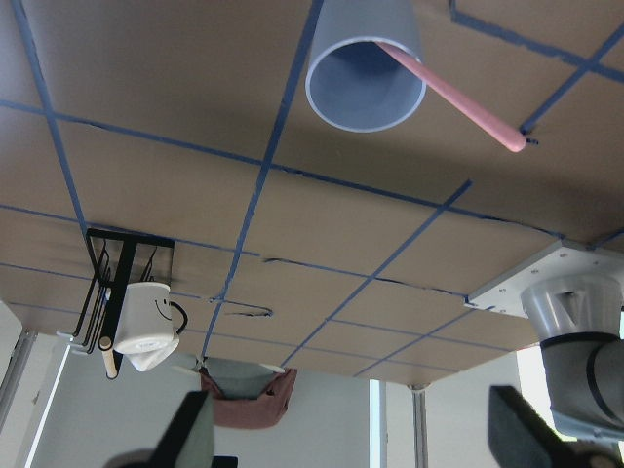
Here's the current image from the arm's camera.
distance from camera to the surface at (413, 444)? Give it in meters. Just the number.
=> 1.538
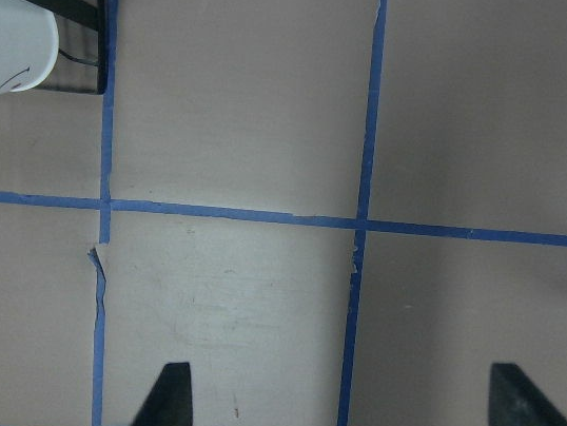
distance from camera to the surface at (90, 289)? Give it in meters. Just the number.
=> 0.477
